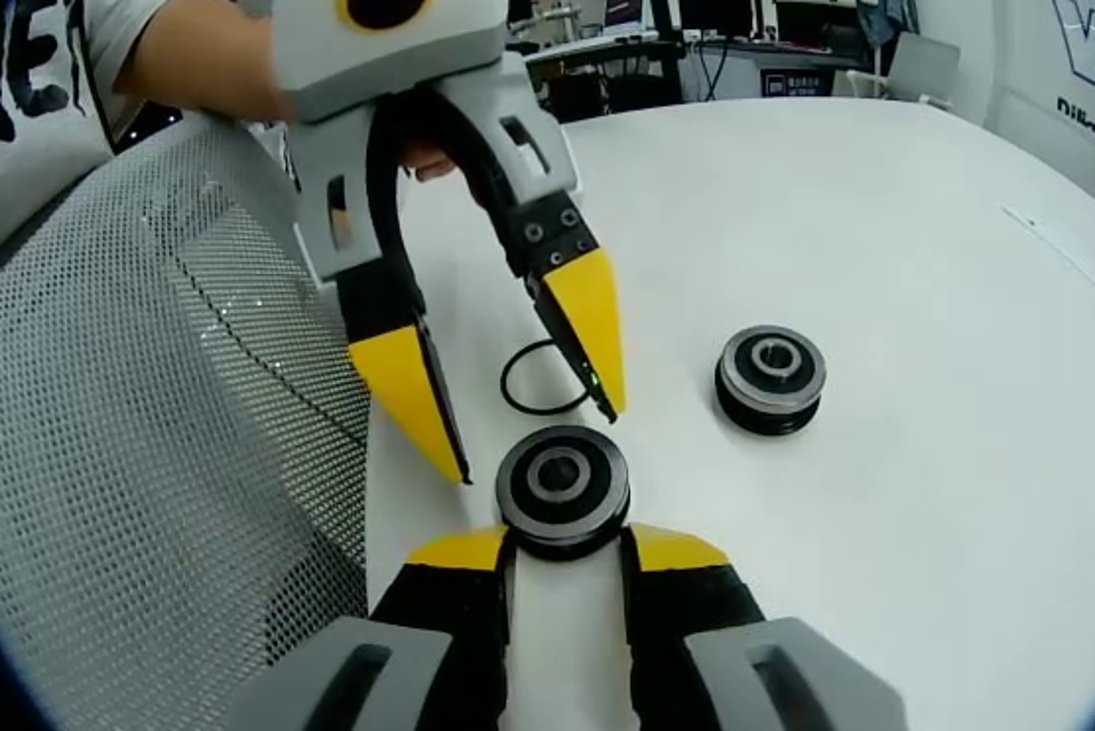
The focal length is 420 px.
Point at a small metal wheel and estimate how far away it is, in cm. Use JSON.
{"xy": [562, 477], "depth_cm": 12.0}
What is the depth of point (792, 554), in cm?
10.0
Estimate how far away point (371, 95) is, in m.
0.113
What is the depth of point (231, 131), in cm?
19.3
